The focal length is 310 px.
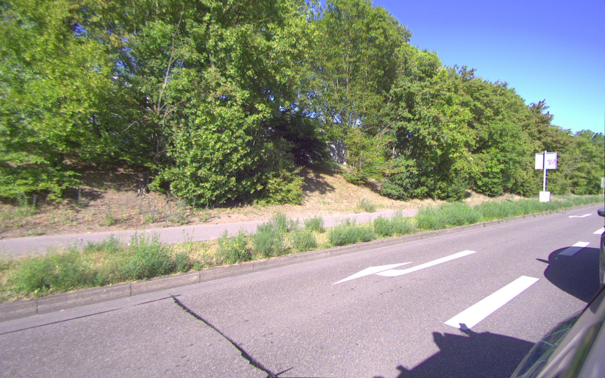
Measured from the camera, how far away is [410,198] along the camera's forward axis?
18710 millimetres

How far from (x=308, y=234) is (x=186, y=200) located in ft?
16.2

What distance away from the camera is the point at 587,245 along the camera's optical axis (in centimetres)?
841

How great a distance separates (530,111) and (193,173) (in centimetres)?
4018

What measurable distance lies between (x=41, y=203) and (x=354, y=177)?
14002mm

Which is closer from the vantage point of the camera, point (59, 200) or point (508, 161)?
point (59, 200)

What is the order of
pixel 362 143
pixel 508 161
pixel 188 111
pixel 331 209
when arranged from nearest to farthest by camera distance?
pixel 188 111
pixel 331 209
pixel 362 143
pixel 508 161

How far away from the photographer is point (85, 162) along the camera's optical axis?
36.2 feet

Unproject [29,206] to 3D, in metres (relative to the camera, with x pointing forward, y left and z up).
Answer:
(7.82, 6.74, -0.50)

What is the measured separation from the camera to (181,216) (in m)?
9.00

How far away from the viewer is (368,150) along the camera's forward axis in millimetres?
20626

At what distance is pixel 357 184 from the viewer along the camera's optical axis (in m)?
18.4

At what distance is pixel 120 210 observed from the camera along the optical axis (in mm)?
8999

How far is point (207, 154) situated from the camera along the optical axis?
32.1 feet

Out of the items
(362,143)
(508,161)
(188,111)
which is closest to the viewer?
(188,111)

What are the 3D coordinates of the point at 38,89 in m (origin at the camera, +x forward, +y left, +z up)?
(7.68, 6.39, 2.25)

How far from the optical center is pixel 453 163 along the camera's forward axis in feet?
69.7

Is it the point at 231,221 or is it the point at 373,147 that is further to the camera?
the point at 373,147

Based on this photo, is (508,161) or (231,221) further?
(508,161)

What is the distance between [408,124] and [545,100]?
33.1 meters

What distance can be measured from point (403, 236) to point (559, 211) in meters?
19.6

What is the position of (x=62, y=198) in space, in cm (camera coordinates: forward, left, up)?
(878, 663, -35)

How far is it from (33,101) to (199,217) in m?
4.97
